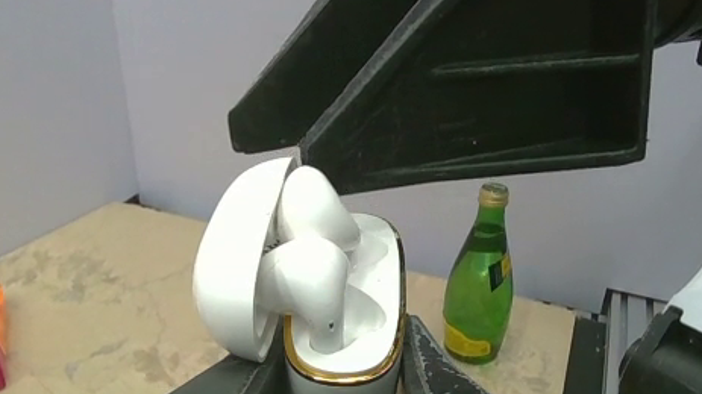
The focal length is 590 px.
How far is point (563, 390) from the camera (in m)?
0.589
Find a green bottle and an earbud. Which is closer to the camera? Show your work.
Green bottle: pixel (479, 293), depth ≈ 57.1 cm
Earbud: pixel (303, 273), depth ≈ 10.3 cm
Compare the depths: 10.3 < 57.1
Answer: earbud
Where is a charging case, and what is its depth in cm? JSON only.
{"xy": [341, 388], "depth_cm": 10.3}
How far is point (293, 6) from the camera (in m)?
0.740
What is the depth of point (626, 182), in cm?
67.7
